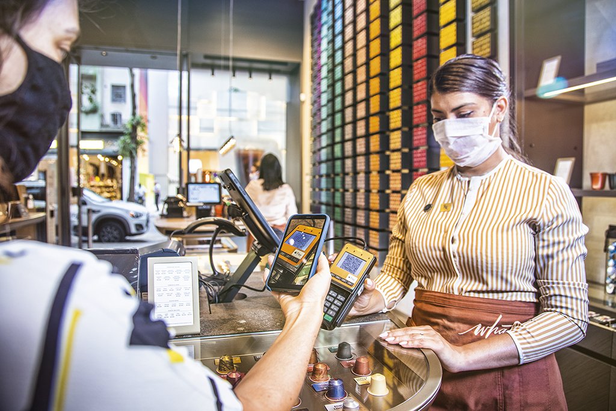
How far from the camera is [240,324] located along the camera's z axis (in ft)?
4.28

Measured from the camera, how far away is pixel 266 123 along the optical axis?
352 inches

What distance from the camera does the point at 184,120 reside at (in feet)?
26.8

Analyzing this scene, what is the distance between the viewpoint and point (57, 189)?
7238mm

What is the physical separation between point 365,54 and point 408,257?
174 inches

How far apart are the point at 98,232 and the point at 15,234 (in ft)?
8.31

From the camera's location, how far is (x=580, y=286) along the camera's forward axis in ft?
3.89

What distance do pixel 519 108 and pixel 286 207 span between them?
9.25ft

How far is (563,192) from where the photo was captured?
1.25 m

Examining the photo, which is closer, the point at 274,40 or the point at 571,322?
the point at 571,322

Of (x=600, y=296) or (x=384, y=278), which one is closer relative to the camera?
(x=384, y=278)

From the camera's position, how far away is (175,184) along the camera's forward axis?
26.7ft

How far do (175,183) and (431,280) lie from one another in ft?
24.0

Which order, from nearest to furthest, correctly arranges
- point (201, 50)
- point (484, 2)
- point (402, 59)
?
point (484, 2), point (402, 59), point (201, 50)

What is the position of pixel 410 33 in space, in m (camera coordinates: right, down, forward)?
(1.07, -1.79, 4.55)

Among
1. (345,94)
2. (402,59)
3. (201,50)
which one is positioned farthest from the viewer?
(201,50)

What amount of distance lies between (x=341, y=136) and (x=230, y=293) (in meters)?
4.89

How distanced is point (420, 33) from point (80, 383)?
4422 mm

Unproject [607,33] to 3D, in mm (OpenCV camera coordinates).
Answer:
(1812, -1036, 2637)

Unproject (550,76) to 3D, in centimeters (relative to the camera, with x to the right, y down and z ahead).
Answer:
(154, -82, 277)

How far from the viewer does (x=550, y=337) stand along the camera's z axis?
1.18 metres

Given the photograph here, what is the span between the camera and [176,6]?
24.6ft

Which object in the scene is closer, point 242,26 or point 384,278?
point 384,278
